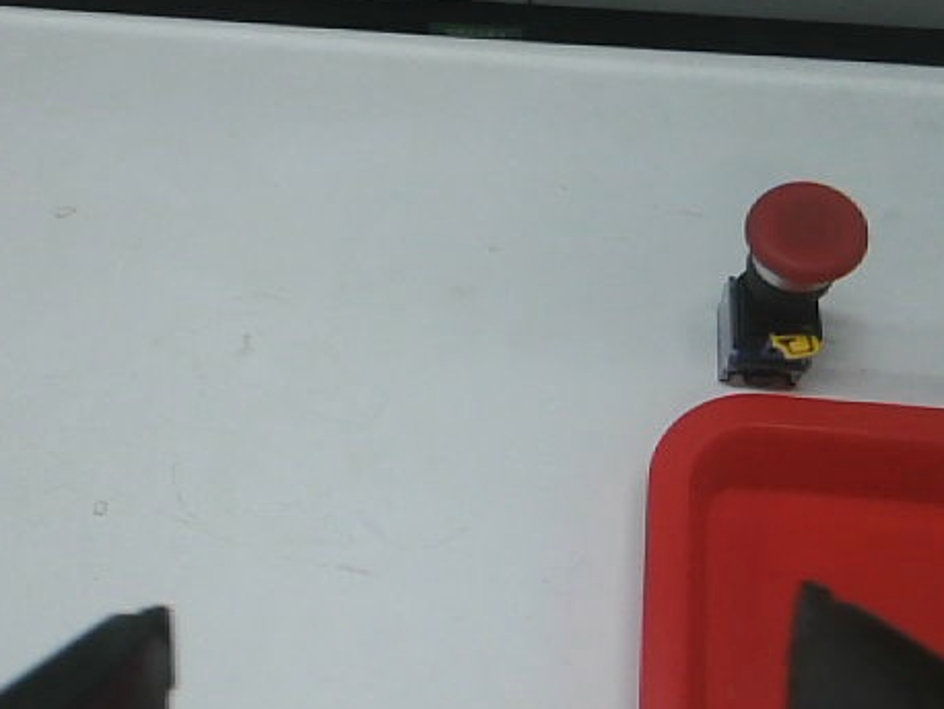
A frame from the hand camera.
If the gripper fingers can only open to 9 centimetres, is the red button narrow enough to fit between them? (yes/no)
=> Yes
Which way should someone move the red button so it appears centred left-to-right in the photo, with the camera unchanged?
=> left
